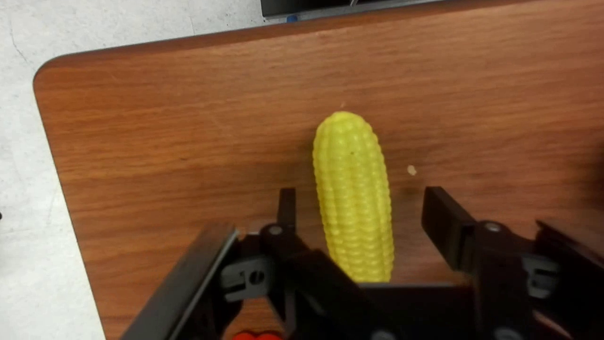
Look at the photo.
depth from camera for the bright yellow oblong corn toy at pixel (354, 189)
I need it in m. Just the number.
0.165

Which lies at the greater depth: the spot at (74, 249) or the spot at (519, 119)?
spot at (74, 249)

Which object, the spot at (163, 299) or the brown wooden tabletop at pixel (188, 117), has more distance to the camera?
brown wooden tabletop at pixel (188, 117)

Distance, the brown wooden tabletop at pixel (188, 117) to the bright yellow oblong corn toy at pixel (354, 189) (m)? Just the number.
0.095

Could you estimate how far the spot at (129, 189) is from the camera (m)? Just the number.
0.196

Please tell me the depth of the spot at (177, 121) as seen from the camera. I need it in m. Just the number.
0.186

